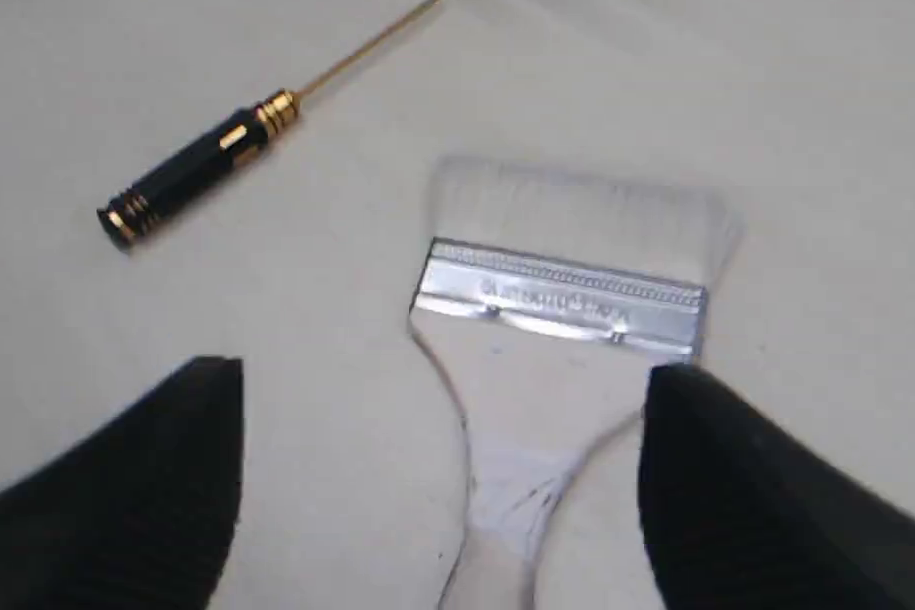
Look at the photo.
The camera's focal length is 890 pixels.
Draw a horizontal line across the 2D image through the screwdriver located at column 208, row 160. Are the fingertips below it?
yes
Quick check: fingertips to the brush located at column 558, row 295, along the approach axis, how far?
17.0 cm
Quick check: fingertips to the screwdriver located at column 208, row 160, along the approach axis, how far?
21.6 cm
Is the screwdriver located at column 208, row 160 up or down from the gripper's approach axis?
down
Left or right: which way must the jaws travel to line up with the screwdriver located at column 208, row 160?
left
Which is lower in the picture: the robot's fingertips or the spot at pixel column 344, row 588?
the spot at pixel column 344, row 588
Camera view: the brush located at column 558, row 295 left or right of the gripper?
right
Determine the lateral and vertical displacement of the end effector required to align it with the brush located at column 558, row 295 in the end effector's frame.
right by 4.0 cm, down by 6.3 cm
